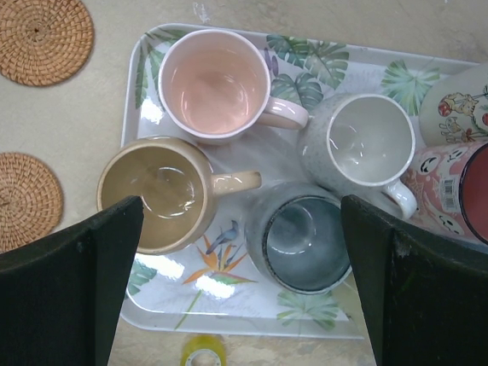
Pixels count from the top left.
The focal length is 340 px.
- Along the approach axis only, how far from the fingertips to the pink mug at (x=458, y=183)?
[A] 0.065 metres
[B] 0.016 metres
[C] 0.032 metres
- A
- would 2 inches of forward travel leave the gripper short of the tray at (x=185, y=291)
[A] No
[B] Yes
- A
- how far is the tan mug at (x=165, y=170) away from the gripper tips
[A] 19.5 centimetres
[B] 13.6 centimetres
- A
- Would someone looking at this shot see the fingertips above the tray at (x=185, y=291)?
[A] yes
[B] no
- A
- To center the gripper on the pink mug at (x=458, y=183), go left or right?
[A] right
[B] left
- A
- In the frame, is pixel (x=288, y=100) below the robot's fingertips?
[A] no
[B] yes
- A
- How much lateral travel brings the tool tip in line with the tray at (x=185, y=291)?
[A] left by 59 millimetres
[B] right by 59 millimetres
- A
